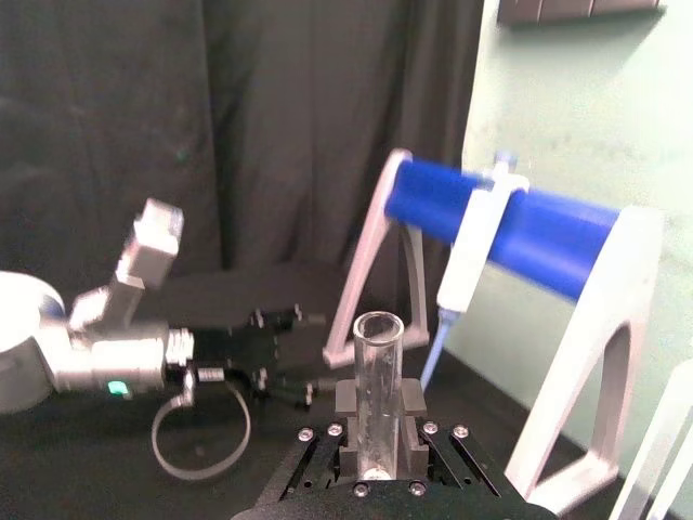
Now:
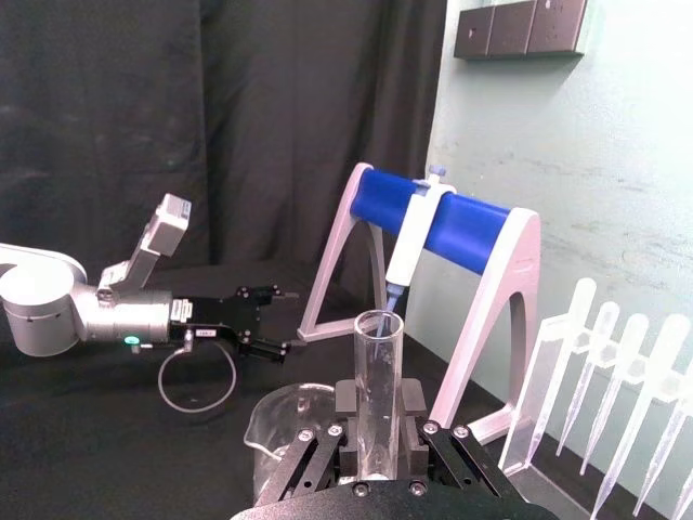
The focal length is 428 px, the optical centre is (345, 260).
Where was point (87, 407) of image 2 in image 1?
[68, 462]
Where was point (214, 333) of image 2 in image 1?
[222, 374]
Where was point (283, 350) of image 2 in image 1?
[308, 396]
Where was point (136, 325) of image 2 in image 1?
[122, 370]
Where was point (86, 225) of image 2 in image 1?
[81, 230]
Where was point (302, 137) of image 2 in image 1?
[323, 122]
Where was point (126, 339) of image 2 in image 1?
[110, 387]
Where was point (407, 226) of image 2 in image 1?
[467, 231]
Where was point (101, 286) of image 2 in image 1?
[72, 325]
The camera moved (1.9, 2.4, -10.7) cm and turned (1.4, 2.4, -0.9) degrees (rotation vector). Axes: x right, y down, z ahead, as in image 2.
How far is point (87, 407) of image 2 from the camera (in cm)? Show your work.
In image 1: (68, 462)
Lens distortion: small
Without the rotation = (68, 462) rotated by (-1.4, -2.4, 0.9) degrees = (35, 476)
Shift in y = 476 − 407 = 69 px
Pixels from centre = 476 − 260 = 216 px
Depth = (focal length × move down − pixels from centre × move ahead) / shift = (428 × 2.4 − 216 × (-10.7)) / 69 = (1027.2 − (-2311.2)) / 69 = 3338.4 / 69 = 48.4 cm
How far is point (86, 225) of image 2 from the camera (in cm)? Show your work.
In image 1: (81, 230)
Lens distortion: small
Without the rotation = (81, 230) rotated by (-1.4, -2.4, 0.9) degrees = (56, 235)
Shift in x = 56 − 86 = -30 px
Pixels from centre = 56 − 345 = -289 px
Depth = (focal length × move right − pixels from centre × move ahead) / shift = (428 × 1.9 − (-289) × (-10.7)) / (-30) = (813.2 − 3092.3) / (-30) = -2279.1 / (-30) = 76.0 cm
